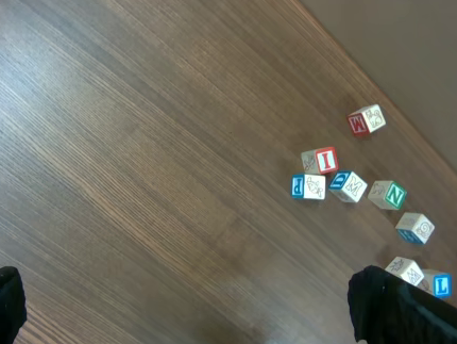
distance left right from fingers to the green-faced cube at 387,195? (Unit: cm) right 25.9 cm
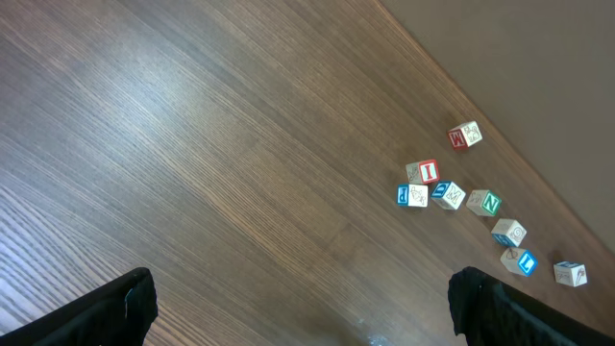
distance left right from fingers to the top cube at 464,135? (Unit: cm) right 23.0 cm
